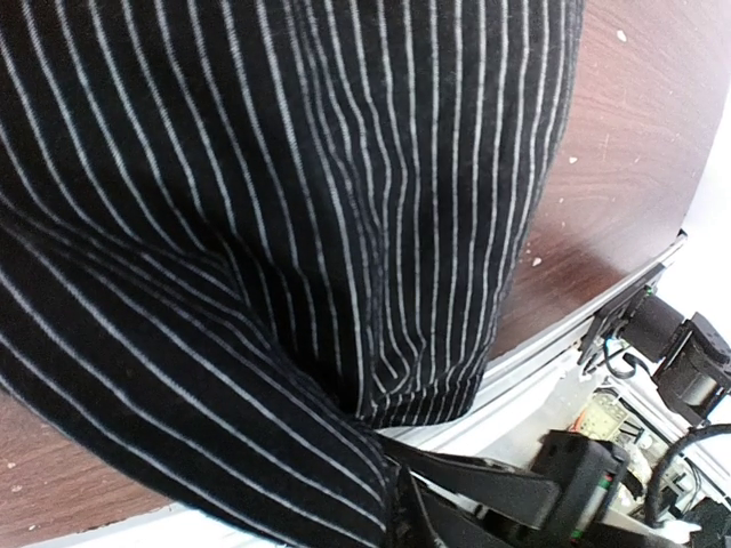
Given the spot at pixel (x=157, y=97) and the spot at pixel (x=591, y=43), return the one closer to the camera.
the spot at pixel (x=157, y=97)
Can you tell how far the spot at pixel (x=287, y=194) is from the camera? Measure in metres.
0.08 m
Do you think the spot at pixel (x=288, y=186) or the spot at pixel (x=615, y=43) is closer to the camera?
the spot at pixel (x=288, y=186)
Range to the spot at pixel (x=106, y=475)? Measure in metres.
0.10 m
